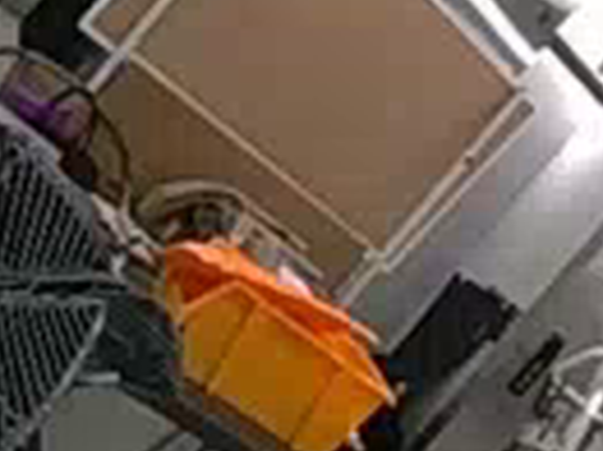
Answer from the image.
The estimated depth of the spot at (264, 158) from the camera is 3.7 meters.
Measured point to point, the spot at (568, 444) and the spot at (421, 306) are 2.3 meters apart.
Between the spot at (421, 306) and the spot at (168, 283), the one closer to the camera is the spot at (168, 283).
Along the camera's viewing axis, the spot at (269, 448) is 1.4 meters out.
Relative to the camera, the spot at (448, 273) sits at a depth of 5.7 meters.
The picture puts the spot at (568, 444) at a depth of 3.5 meters.
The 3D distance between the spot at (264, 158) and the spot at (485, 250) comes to 2.4 meters.
